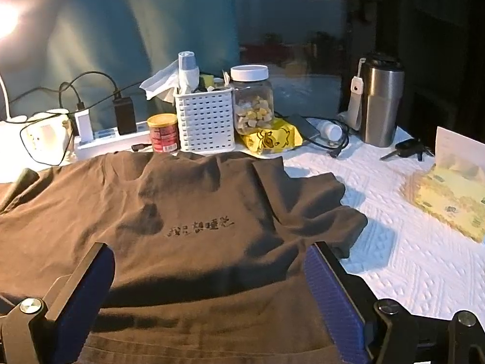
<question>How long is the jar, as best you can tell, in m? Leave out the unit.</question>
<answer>0.113</answer>
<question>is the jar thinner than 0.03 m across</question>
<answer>No.</answer>
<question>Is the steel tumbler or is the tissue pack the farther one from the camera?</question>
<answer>steel tumbler</answer>
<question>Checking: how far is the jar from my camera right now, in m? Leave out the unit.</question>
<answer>0.493</answer>
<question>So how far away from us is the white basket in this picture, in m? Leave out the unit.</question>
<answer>0.501</answer>
